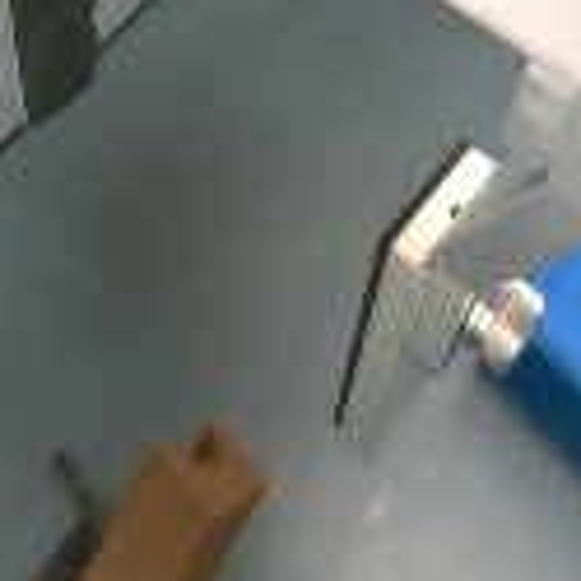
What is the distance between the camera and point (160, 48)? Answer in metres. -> 0.46 metres
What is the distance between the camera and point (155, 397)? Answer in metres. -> 0.37 metres
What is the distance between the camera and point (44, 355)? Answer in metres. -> 0.38 metres
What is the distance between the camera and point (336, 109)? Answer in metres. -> 0.45 metres
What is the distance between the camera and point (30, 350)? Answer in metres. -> 0.38 metres
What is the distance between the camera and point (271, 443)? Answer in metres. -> 0.37 metres
